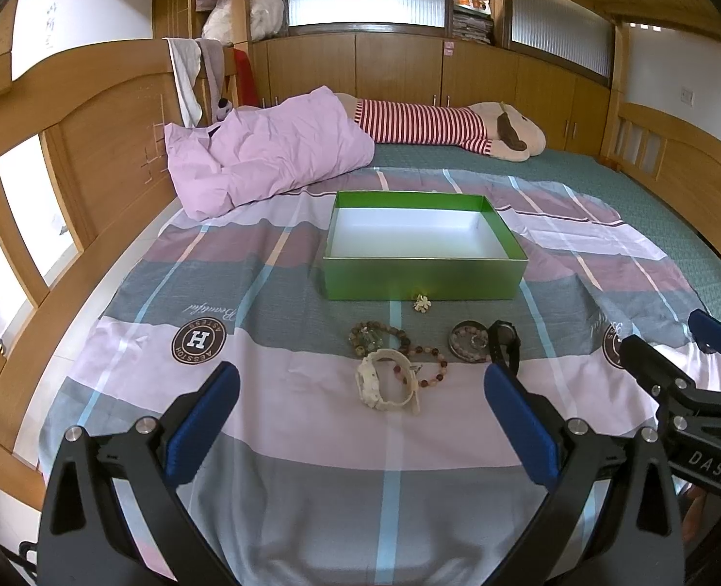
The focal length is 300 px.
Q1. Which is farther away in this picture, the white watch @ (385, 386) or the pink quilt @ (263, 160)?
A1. the pink quilt

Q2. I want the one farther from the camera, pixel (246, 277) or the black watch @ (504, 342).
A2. pixel (246, 277)

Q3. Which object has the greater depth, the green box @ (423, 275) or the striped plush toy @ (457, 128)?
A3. the striped plush toy

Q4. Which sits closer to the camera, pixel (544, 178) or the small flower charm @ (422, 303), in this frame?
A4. the small flower charm @ (422, 303)

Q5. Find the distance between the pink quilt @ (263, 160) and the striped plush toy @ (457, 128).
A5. 75.8 centimetres

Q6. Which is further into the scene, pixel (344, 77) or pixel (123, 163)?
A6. pixel (344, 77)

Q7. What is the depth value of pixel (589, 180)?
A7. 87.0 centimetres

